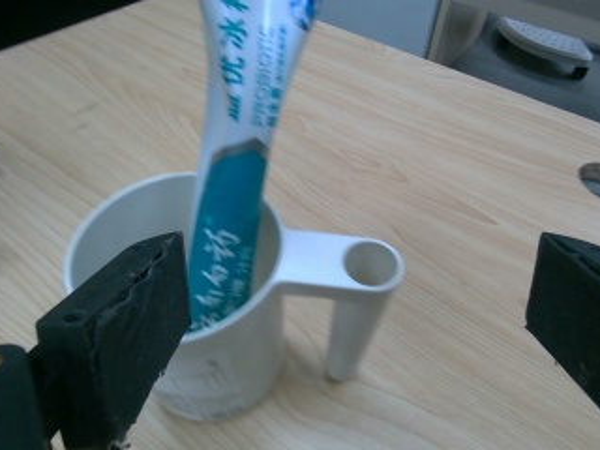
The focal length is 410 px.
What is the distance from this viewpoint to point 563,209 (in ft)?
0.963

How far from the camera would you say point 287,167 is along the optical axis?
1.046 feet

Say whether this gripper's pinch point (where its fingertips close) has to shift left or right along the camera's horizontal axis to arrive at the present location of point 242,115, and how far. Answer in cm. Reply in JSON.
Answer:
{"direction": "left", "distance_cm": 3.2}

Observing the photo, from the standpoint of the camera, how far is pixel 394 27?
1388 mm

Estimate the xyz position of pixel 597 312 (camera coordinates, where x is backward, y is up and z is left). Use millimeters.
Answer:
(-70, -16, -54)

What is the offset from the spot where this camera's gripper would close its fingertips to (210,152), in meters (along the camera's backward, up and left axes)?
(-0.025, 0.030, 0.045)

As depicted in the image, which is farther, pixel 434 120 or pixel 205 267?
pixel 434 120

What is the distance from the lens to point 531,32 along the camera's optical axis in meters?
1.590

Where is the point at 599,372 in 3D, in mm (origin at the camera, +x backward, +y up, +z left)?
(-71, -27, -55)

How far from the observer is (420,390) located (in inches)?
8.19

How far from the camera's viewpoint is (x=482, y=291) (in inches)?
9.72

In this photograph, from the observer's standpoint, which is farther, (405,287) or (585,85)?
(585,85)

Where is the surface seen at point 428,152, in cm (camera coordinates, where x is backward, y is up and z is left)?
(-33.4, 6.0, -10.7)

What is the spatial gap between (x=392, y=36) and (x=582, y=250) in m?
1.516

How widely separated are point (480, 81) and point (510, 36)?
1536 mm

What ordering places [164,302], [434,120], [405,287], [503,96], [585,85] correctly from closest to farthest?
[164,302], [405,287], [434,120], [503,96], [585,85]

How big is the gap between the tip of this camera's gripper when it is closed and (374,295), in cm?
3.0

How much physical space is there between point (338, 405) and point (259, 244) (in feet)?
0.324

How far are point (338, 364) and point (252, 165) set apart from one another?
11.2 centimetres

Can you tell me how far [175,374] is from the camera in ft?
0.471

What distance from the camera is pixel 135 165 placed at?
319mm

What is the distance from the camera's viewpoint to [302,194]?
11.84 inches

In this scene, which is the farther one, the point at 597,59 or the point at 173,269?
the point at 597,59

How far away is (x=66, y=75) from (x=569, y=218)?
457 millimetres

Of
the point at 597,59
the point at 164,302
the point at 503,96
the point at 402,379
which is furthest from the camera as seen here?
the point at 597,59

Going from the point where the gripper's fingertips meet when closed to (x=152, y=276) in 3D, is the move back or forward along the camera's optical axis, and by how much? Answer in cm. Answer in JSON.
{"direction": "back", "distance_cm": 3.4}

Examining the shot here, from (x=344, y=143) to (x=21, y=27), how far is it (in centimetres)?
139.9
